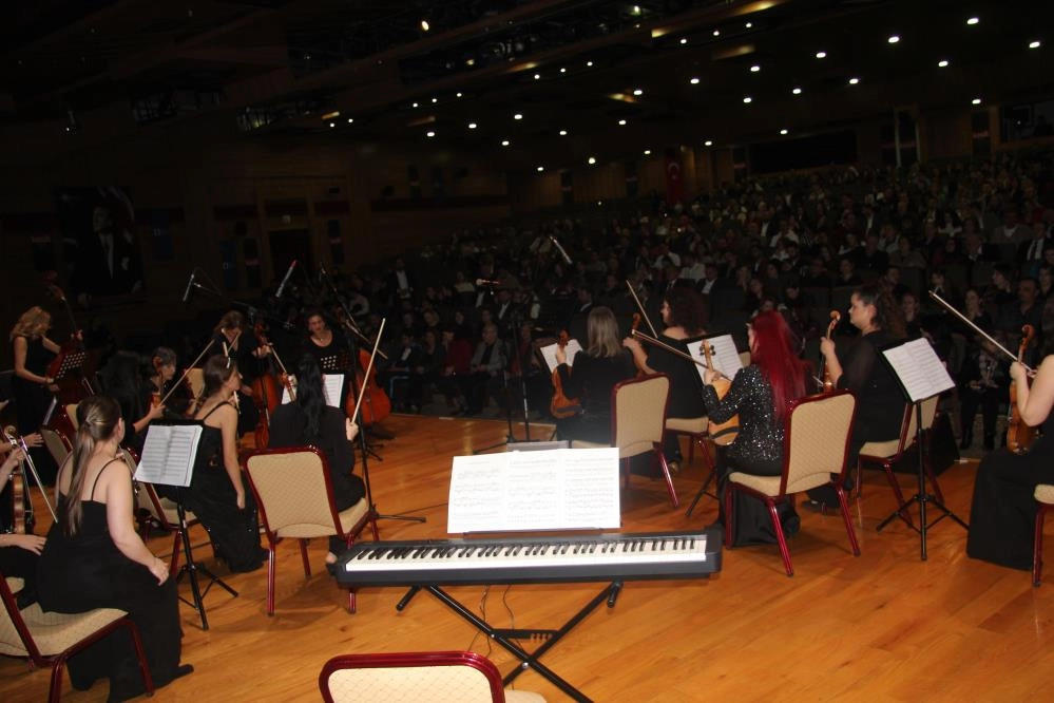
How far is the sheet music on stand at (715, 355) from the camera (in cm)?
517.2
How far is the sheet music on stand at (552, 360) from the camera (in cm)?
623.0
